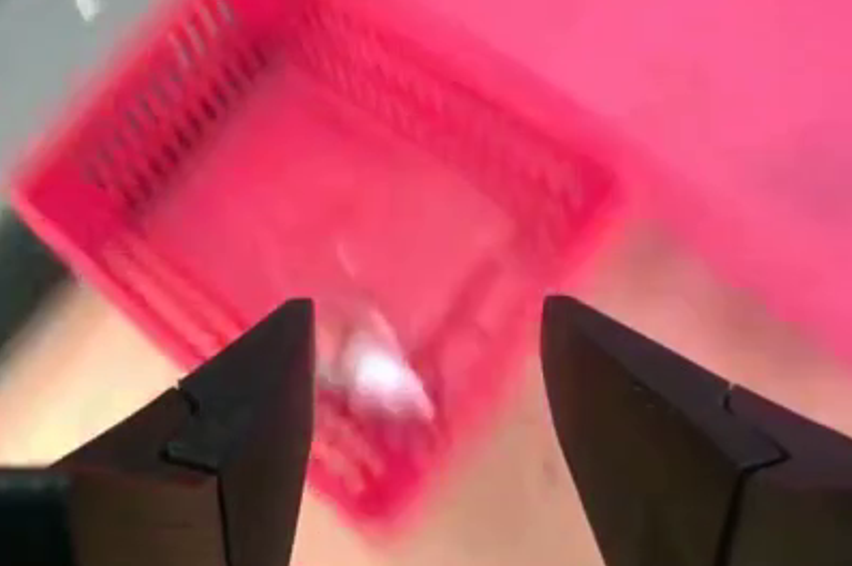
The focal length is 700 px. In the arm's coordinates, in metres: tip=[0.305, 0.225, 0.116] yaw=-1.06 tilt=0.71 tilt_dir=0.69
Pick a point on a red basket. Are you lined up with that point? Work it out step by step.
Red basket: at (280, 151)
Going straight down, the gripper lands at: (452, 386)
Gap right in the picture ≈ -0.059 m
Gap up in the picture ≈ 0.085 m
Picture right, in the arm's axes = (cos(yaw), sin(yaw)) = (cos(-1.06), sin(-1.06)) = (0.489, -0.872)
Picture up, in the arm's axes = (-sin(yaw), cos(yaw)) = (0.872, 0.489)
Move = gap right × picture right + gap up × picture up = -0.059 × (0.489, -0.872) + 0.085 × (0.872, 0.489) = (0.045, 0.093) m
Target = tip + move = (0.305, 0.225) + (0.045, 0.093) = (0.350, 0.318) m
Distance to move = √(0.045² + 0.093²) = 0.103 m
Lined up (within 0.02 m)? 0.103 ≥ 0.02, so no
